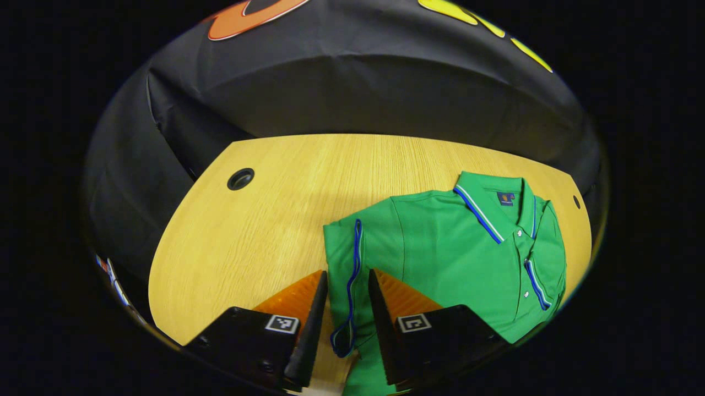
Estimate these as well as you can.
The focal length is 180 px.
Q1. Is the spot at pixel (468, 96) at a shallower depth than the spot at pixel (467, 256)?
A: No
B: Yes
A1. A: No

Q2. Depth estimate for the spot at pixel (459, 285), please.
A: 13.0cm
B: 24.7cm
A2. A: 13.0cm

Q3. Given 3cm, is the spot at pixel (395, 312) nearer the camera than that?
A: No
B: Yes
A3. A: No

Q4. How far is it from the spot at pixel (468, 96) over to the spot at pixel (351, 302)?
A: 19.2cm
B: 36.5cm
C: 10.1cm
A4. B: 36.5cm

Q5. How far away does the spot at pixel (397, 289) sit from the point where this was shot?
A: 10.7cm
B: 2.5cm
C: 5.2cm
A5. A: 10.7cm

